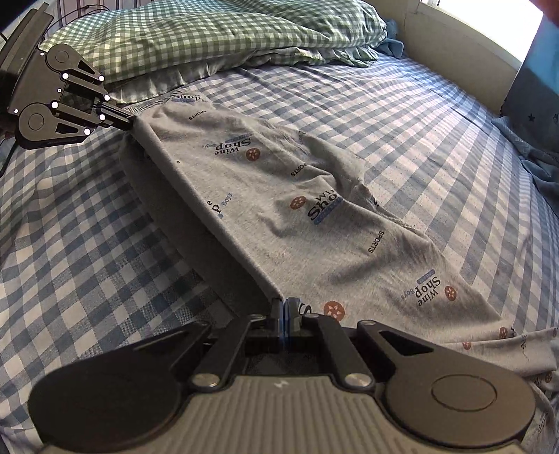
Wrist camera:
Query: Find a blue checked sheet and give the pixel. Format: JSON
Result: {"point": [402, 115]}
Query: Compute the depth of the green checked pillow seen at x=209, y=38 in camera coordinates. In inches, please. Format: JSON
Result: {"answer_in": 14.3}
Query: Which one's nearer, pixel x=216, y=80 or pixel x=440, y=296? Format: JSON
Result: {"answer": "pixel x=440, y=296"}
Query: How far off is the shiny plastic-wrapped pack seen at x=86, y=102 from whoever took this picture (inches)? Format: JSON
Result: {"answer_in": null}
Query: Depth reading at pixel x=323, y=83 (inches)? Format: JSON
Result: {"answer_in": 18.3}
